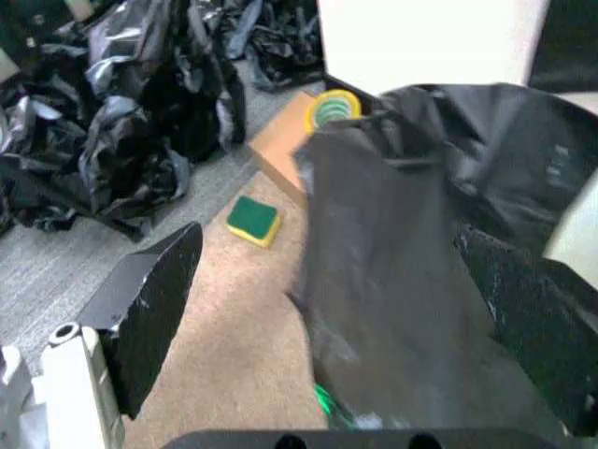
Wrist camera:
- Depth reading at the surface at 149,92?
Options: 72 cm | 106 cm
- 72 cm
- Could you estimate how far the surface at 426,76 is from the camera?
Options: 42 cm | 58 cm
- 58 cm
- At what distance from the camera does the surface at 399,67 appear?
Options: 63 cm | 42 cm | 95 cm | 27 cm
- 63 cm
